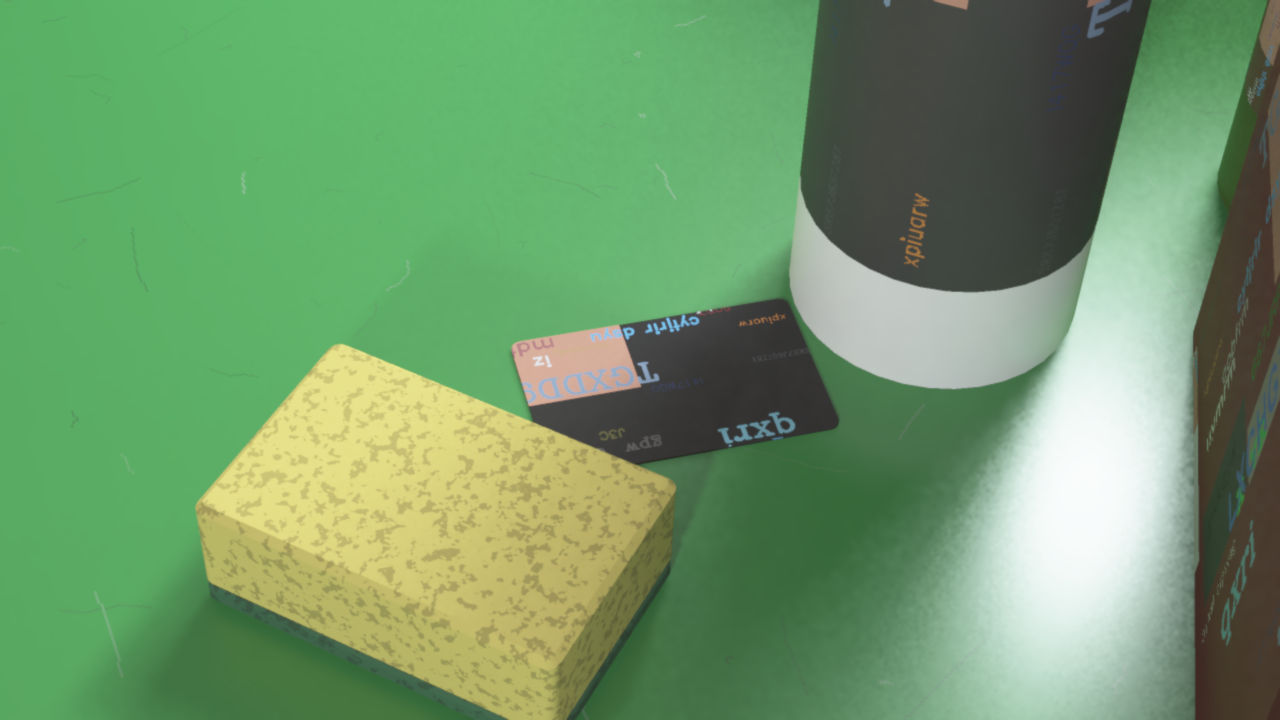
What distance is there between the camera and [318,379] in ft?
2.014

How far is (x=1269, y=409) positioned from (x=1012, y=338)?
0.393 feet

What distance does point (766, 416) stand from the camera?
660 millimetres

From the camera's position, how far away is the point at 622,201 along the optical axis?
2.370 ft

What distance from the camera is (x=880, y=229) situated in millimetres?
635

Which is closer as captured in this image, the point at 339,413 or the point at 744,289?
the point at 339,413

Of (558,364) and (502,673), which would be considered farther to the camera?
(558,364)

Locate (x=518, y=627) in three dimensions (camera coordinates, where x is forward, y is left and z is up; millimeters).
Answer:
(559, 30, -65)

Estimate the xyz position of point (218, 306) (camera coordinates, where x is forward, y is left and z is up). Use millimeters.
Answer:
(685, 126, 16)

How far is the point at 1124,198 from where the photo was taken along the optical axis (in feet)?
2.399

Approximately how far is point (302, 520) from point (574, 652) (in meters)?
0.078

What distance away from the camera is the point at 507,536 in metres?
0.579

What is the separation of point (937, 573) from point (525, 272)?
16.2 centimetres

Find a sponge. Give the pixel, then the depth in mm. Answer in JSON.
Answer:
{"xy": [438, 540], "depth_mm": 577}

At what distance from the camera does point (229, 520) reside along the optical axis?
0.580 m

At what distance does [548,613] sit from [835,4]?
7.05 inches

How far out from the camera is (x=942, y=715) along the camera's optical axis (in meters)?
0.592

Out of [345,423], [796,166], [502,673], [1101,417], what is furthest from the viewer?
[796,166]
